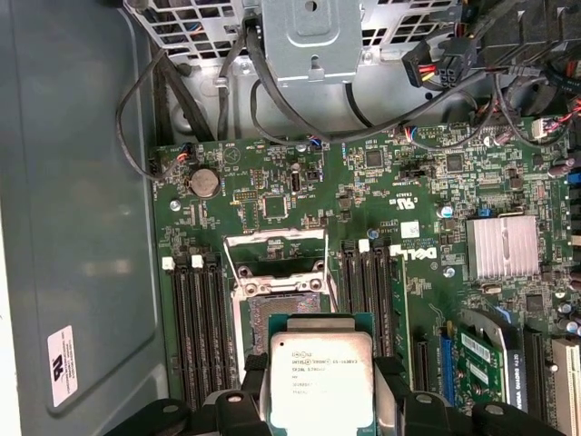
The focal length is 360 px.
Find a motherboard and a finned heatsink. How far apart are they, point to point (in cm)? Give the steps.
Motherboard: at (447, 242), depth ≈ 25.9 cm
Finned heatsink: at (503, 250), depth ≈ 25.0 cm
Difference in the image plane ≈ 3.7 cm
Depth difference = 25.9 - 25.0 = 0.9 cm
Total distance = √(difference in the image plane² + depth difference²) = √(3.7² + 0.9²) = 3.8 cm
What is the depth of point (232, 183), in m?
0.261
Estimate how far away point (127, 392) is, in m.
0.208
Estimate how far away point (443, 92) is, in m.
0.241
